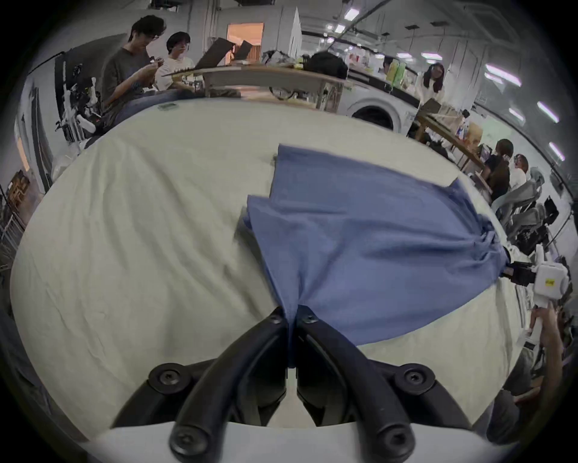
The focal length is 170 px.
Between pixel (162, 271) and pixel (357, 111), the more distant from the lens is pixel (357, 111).
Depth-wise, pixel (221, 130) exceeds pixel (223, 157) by 0.078 m.
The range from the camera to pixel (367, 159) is 0.367 m.
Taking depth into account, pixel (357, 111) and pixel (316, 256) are 1.221 m apart.
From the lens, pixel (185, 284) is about 0.139 m away.
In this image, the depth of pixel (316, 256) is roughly 0.169 m.
